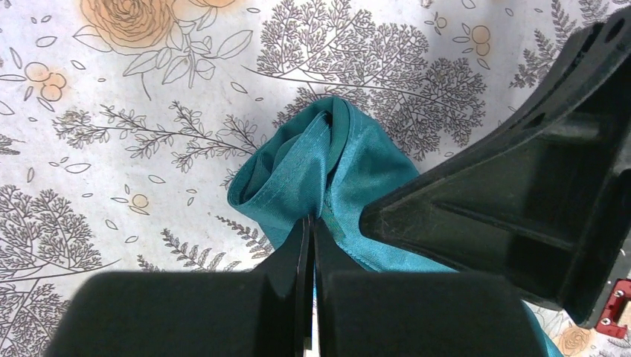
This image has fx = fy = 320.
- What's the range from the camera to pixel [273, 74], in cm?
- Depth: 16.1cm.
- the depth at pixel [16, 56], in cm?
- 14.1cm or so.
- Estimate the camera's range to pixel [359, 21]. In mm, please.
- Its depth is about 162mm.
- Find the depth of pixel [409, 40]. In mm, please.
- Pixel [409, 40] sits about 169mm away.
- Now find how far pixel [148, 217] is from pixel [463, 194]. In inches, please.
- Just about 5.9in.
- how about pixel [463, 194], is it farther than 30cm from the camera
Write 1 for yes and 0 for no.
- 0
